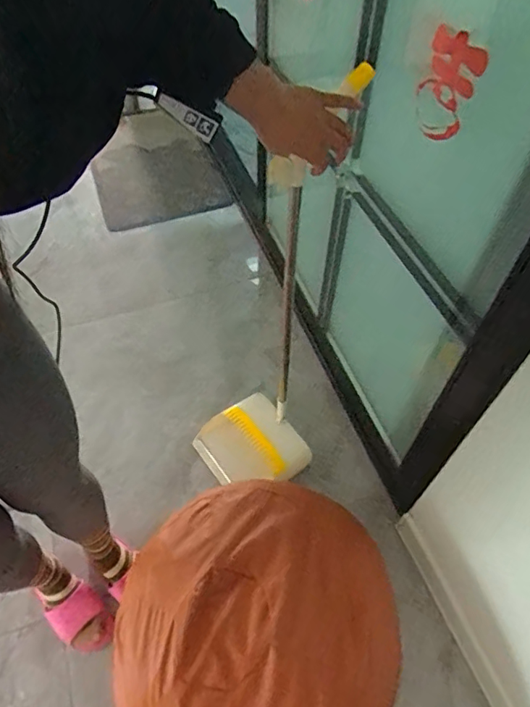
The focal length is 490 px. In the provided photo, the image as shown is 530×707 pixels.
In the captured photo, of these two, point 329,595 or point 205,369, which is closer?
point 329,595

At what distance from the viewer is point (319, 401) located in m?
1.37

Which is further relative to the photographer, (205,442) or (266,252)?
(266,252)

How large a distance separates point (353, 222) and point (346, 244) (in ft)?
0.29

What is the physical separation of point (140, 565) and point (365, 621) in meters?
0.40

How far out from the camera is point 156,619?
0.78m

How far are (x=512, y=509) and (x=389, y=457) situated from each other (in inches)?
13.25

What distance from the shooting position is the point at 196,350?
1488mm

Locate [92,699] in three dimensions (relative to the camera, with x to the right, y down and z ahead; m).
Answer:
(-0.345, 0.692, 0.985)

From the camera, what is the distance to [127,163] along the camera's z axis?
1.79 meters

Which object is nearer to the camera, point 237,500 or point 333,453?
point 237,500

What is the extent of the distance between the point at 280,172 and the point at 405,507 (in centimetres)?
81.5

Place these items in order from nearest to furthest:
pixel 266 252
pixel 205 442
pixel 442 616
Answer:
1. pixel 442 616
2. pixel 205 442
3. pixel 266 252

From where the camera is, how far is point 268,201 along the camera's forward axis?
1569 millimetres

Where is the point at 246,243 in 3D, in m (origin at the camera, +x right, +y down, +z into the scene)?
(-0.063, -0.376, 1.690)

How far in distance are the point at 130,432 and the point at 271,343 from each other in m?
0.46

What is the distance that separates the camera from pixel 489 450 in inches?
36.11

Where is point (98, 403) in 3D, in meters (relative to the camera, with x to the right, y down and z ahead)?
(-0.460, 0.139, 1.363)

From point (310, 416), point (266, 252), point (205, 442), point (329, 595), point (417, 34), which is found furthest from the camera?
point (266, 252)

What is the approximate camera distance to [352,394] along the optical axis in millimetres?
1285

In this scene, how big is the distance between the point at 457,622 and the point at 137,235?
4.787ft

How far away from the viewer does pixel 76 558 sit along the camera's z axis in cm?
109.0

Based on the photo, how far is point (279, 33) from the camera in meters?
1.14
